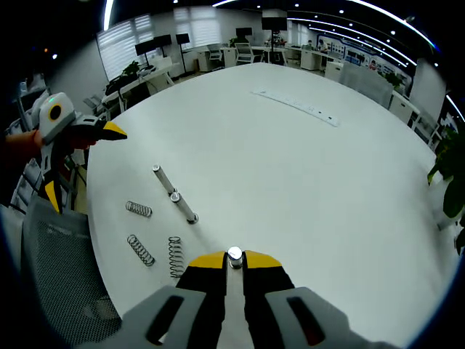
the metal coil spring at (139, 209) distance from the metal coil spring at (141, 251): 2.7 inches.
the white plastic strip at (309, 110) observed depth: 14.3 inches.
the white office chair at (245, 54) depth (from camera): 101.8 inches.
